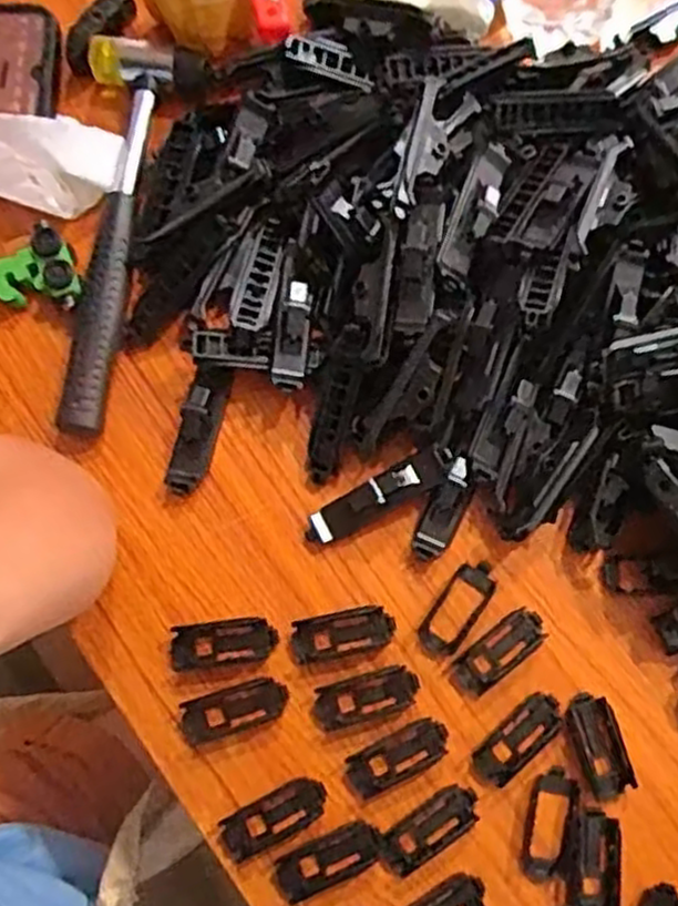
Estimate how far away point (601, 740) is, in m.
0.390
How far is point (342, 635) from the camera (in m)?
0.391
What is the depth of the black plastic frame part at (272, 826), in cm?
37.5
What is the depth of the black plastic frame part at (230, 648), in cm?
39.0
